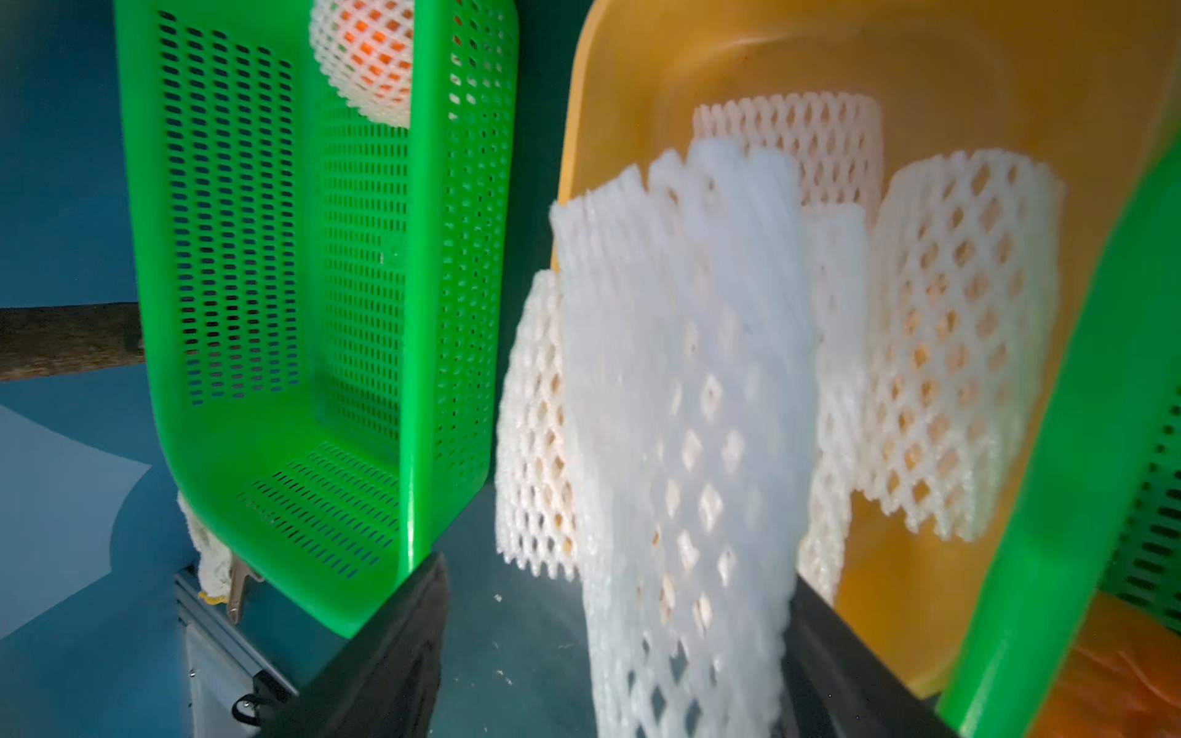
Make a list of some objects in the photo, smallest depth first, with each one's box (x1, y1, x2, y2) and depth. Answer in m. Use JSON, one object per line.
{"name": "orange fruit", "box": [338, 0, 413, 103], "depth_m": 0.191}
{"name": "green plastic basket", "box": [116, 0, 518, 636], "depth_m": 0.340}

